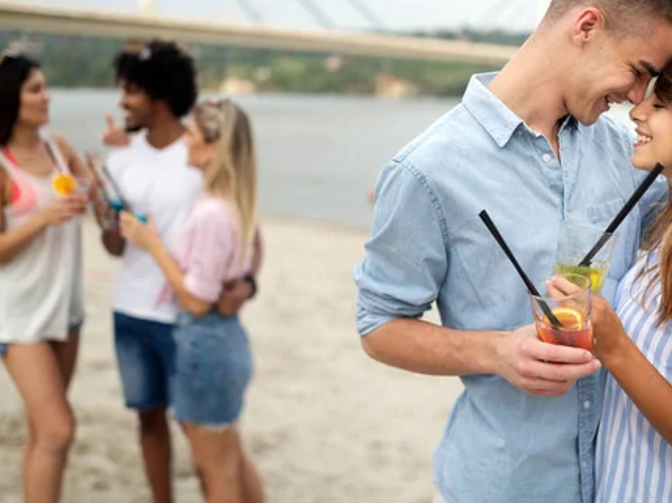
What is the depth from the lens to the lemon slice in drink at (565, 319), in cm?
102.2
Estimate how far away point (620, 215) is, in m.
1.10
